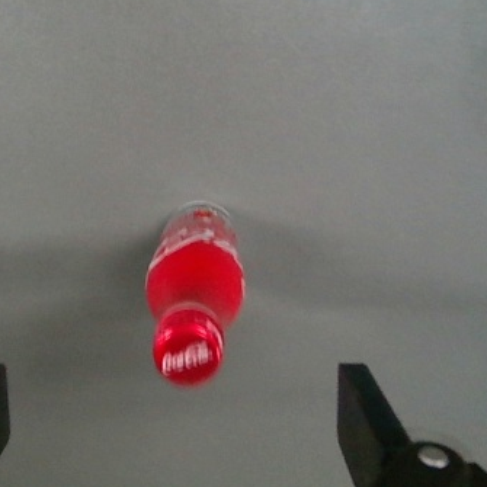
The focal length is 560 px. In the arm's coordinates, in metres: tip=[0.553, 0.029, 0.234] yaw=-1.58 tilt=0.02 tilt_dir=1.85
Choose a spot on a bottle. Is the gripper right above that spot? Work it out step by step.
Bottle: pixel (196, 282)
Spot straight below the gripper: (187, 251)
Offset right in the picture ~ 0.005 m
Offset up in the picture ~ -0.009 m
Picture right, in the arm's axes = (cos(yaw), sin(yaw)) = (cos(-1.58), sin(-1.58)) = (-0.009, -1.000)
Picture up, in the arm's axes = (-sin(yaw), cos(yaw)) = (1.000, -0.009)
Move = offset right * picture right + offset up * picture up = 0.005 * (-0.009, -1.000) + (-0.009) * (1.000, -0.009) = (-0.009, -0.005) m
Target = tip + move = (0.553, 0.029) + (-0.009, -0.005) = (0.544, 0.024) m
Length of the move = sqrt((-0.009)**2 + (-0.005)**2) = 0.010 m
Lined up (within 0.02 m)? 0.010 < 0.02, so yes
